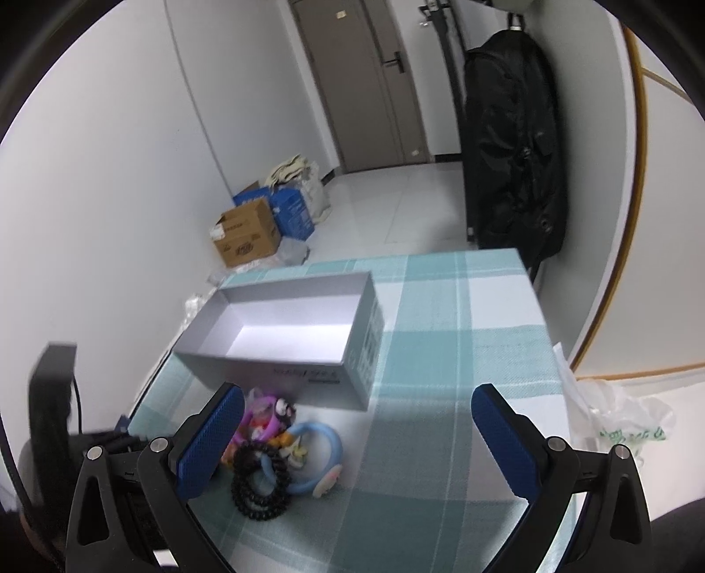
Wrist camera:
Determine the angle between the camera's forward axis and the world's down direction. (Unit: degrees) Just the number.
55
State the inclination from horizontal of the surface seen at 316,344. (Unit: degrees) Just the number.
1
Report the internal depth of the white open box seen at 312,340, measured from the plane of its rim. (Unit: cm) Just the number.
6.0
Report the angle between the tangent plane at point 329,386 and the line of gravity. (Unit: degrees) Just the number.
0
